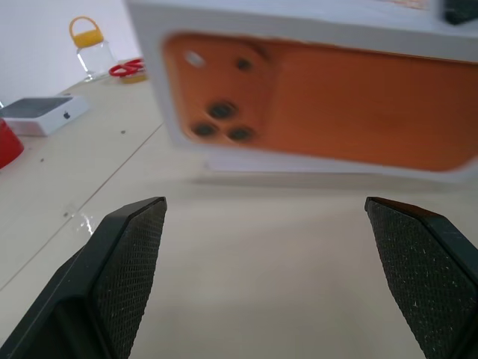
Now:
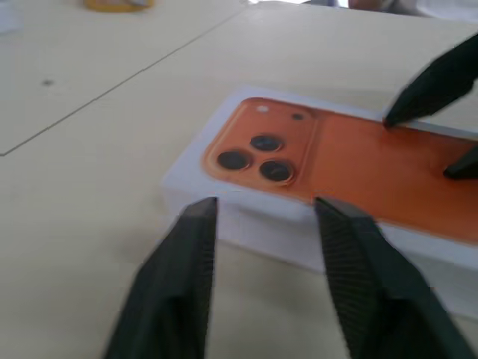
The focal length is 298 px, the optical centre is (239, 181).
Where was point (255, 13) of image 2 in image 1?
hidden
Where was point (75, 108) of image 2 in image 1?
[144, 136]
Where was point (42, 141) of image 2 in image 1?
[134, 156]
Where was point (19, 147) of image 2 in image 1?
[123, 161]
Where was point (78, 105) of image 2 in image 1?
[145, 134]
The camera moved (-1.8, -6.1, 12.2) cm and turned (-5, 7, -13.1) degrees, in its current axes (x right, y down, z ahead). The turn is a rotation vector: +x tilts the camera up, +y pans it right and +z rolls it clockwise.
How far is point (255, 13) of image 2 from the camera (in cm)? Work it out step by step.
In image 1: hidden, so can't triangulate
Depth by eye ~ 46.1 cm
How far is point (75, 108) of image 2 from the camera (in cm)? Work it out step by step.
In image 1: (144, 136)
Lens distortion: small
Corrected for the turn = (144, 136) rotated by (5, -7, 13.1) degrees = (117, 80)
Shift in x = 117 - 75 = 42 px
Pixels from centre = 117 - 239 = -122 px
Depth = (focal length * move right - pixels from centre * move ahead) / shift = (298 * (-1.8) - (-122) * 12.2) / 42 = (-536.4 - (-1488.4)) / 42 = 952 / 42 = 22.7 cm
